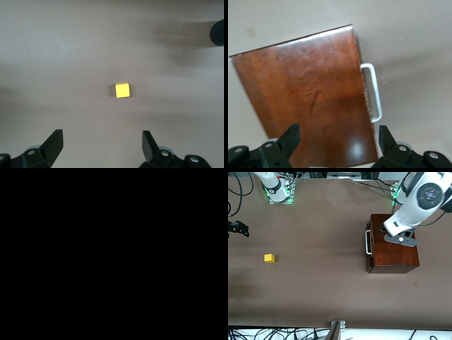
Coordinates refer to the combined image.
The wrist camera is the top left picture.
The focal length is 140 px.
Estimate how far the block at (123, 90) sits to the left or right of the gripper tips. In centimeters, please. Looks like 5.2cm to the right.
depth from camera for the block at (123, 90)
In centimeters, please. Approximately 50.8cm.
